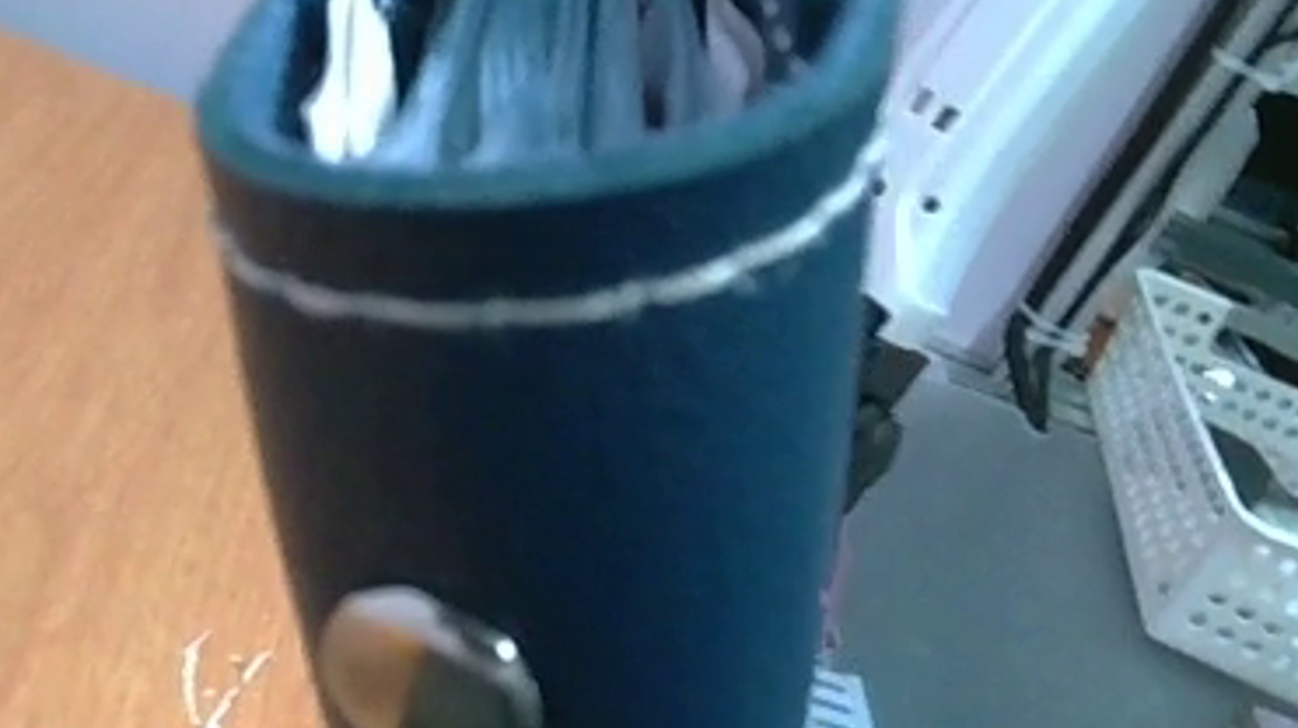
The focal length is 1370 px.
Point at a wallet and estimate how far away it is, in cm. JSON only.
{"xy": [582, 481], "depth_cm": 4.3}
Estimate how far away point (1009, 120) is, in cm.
41.9
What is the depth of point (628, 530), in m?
0.04
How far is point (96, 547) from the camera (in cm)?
44.1
